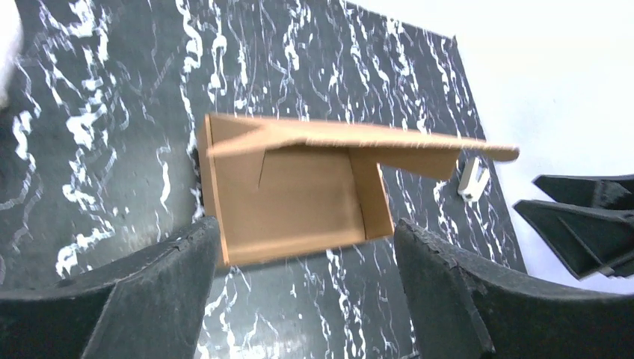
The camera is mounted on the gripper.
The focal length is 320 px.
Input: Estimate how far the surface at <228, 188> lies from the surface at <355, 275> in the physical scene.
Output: approx 23.7 cm
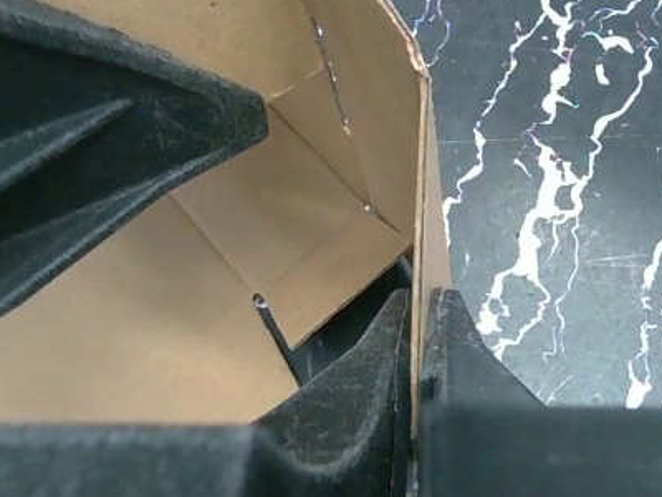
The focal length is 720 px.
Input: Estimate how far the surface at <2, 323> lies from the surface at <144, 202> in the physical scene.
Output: approx 17.8 cm
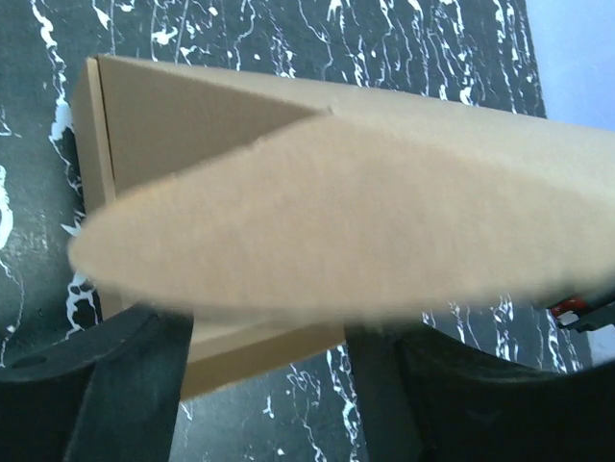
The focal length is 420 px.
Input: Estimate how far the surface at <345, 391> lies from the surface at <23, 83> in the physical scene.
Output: approx 32.7 cm
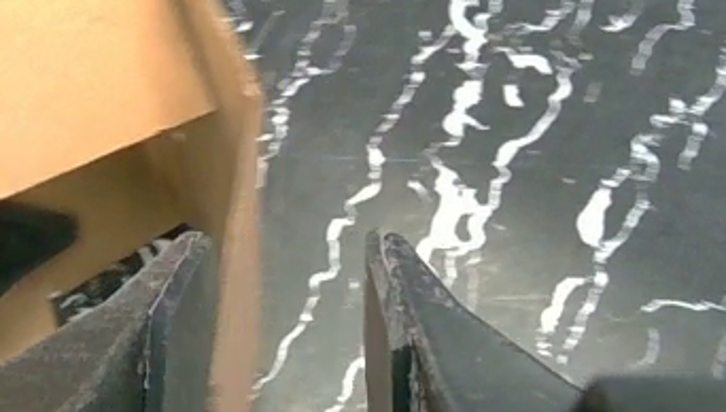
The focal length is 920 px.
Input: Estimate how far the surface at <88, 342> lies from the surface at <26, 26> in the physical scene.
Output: approx 12.1 cm
